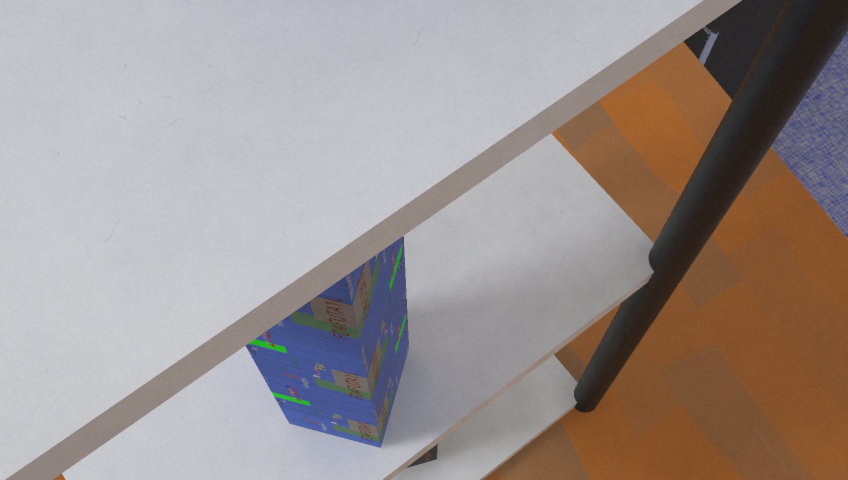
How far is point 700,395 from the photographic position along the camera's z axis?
26.25 inches

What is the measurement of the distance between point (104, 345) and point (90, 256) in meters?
0.018

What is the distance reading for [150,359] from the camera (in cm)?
17.1

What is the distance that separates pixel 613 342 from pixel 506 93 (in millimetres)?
356

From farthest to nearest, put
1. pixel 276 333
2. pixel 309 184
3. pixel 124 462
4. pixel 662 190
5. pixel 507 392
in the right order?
pixel 662 190, pixel 507 392, pixel 124 462, pixel 276 333, pixel 309 184

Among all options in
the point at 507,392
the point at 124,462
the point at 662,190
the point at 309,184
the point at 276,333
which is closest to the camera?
the point at 309,184

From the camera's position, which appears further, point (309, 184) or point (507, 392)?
point (507, 392)

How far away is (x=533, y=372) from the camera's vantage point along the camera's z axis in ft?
2.163

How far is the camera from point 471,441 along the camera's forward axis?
64.1 centimetres

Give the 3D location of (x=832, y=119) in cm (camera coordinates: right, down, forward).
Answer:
(71.7, -21.2, 171.0)

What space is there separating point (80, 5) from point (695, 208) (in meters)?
0.246

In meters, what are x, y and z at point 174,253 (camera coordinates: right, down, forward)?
(-0.046, 0.002, 0.179)

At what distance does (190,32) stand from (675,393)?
53.8cm

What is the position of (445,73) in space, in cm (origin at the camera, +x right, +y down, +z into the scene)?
(0.4, -3.3, 19.5)

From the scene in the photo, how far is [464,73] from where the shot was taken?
0.639 feet

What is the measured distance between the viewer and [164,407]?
40.9cm

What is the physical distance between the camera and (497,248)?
0.438m

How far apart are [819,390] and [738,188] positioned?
0.374m

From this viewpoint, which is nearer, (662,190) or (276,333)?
(276,333)

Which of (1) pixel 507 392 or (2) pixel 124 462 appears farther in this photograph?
(1) pixel 507 392

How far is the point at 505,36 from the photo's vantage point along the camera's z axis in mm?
198

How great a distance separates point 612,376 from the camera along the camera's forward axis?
0.579 metres

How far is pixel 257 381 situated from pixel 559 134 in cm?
40.3
